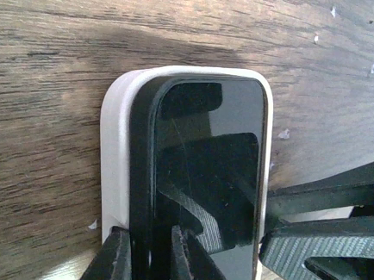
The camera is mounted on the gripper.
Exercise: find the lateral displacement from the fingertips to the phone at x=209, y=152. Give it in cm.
1.7 centimeters right, roughly.
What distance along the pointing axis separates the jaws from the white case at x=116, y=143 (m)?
Roughly 0.008 meters.
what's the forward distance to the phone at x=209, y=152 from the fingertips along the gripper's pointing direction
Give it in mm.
About 16 millimeters, forward only.
